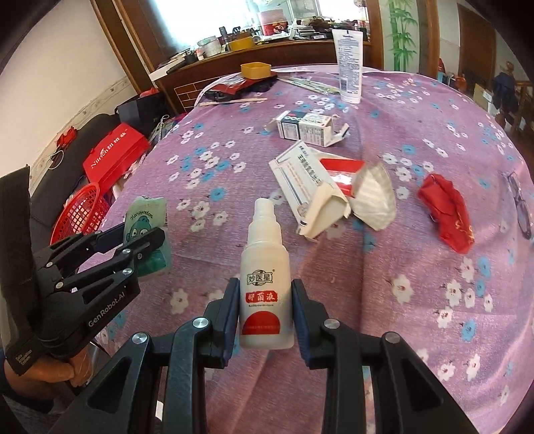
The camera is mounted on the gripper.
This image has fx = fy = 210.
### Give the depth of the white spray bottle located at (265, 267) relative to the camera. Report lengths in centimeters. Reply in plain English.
The white spray bottle located at (265, 267) is at a depth of 11.0 centimeters.

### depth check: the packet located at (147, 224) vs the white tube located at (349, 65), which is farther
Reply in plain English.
Between the packet located at (147, 224) and the white tube located at (349, 65), the one lying at greater depth is the white tube.

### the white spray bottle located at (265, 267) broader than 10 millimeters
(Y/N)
Y

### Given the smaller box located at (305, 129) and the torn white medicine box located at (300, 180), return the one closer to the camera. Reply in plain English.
In the comparison between the smaller box located at (305, 129) and the torn white medicine box located at (300, 180), the closer to the camera is the torn white medicine box.

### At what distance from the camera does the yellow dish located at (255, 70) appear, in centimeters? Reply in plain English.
The z-distance from the camera to the yellow dish located at (255, 70) is 38.6 centimeters.

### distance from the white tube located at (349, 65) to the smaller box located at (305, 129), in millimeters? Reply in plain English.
The white tube located at (349, 65) and the smaller box located at (305, 129) are 195 millimeters apart.

